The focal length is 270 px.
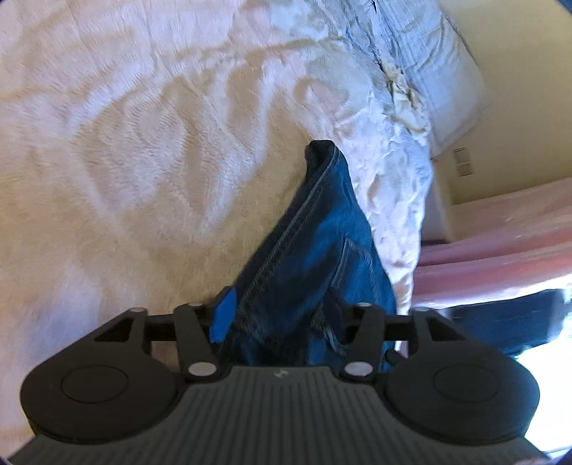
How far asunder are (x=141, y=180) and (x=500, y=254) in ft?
3.938

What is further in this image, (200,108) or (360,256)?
(360,256)

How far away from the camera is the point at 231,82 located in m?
0.247

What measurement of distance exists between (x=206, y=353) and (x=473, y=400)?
0.232 feet

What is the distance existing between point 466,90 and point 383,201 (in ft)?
3.001

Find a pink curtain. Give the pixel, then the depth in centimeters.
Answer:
[501, 233], 87.7 centimeters

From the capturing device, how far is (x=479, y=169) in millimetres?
1238

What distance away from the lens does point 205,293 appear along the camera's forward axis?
18.1 centimetres

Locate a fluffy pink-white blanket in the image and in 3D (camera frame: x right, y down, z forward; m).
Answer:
(143, 143), at (-0.104, -0.064, 0.172)

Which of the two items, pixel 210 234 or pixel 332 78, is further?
pixel 332 78

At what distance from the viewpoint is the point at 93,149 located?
5.62 inches

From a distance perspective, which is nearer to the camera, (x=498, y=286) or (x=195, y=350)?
(x=195, y=350)

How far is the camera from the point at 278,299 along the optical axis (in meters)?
0.181

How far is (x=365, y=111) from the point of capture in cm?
43.8

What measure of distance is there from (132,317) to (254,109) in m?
0.238

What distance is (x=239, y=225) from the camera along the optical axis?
215mm

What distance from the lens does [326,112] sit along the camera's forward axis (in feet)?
1.186

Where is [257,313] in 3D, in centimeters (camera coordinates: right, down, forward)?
(-1.7, 5.4, 16.9)

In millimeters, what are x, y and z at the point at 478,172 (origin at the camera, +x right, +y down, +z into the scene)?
(1154, -339, 1254)
